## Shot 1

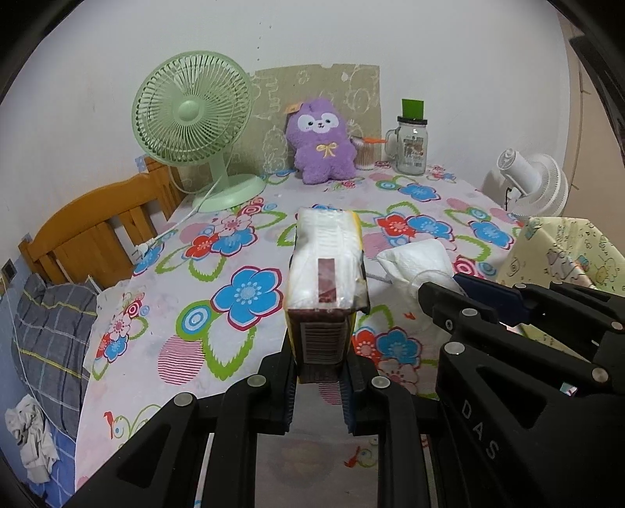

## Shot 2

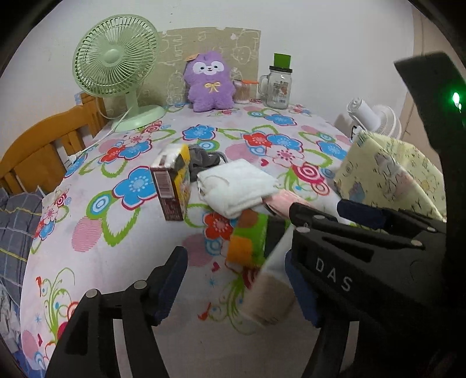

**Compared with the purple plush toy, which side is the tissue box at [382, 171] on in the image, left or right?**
Right

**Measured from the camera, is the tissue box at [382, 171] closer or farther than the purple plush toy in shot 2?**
Closer

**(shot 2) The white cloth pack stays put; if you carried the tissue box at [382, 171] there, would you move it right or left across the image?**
Left

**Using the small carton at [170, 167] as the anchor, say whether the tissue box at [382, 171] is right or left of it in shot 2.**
Right

